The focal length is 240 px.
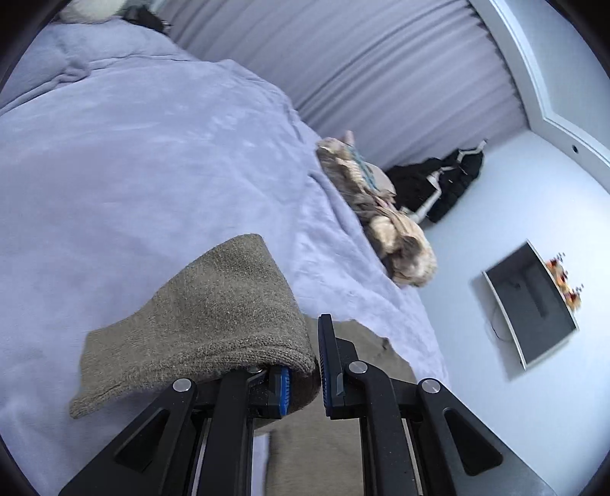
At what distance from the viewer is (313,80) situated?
124.5cm

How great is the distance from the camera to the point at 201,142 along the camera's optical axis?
0.369 meters

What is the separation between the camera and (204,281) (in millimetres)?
124

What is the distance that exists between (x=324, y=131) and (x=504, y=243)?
1533mm

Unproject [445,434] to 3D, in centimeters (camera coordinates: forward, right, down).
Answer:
(4.2, 3.7, 4.7)

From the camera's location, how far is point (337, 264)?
53.2 cm

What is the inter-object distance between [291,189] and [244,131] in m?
0.212

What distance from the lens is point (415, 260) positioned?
2.318ft

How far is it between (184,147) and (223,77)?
647mm

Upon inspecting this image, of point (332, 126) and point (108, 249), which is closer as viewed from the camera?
point (108, 249)

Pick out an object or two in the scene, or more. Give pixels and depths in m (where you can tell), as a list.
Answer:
- black garment (452,188): 1.516 m
- wall-mounted television (534,301)

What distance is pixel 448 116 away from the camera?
134.8cm

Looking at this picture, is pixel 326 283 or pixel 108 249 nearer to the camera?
pixel 108 249

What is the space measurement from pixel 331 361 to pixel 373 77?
1.787 metres

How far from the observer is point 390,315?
1.834 feet

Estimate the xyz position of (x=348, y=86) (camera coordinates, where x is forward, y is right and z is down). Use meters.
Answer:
(1.287, 0.293, -1.197)

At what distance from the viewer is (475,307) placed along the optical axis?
4.024ft

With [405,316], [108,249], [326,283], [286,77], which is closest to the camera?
[108,249]
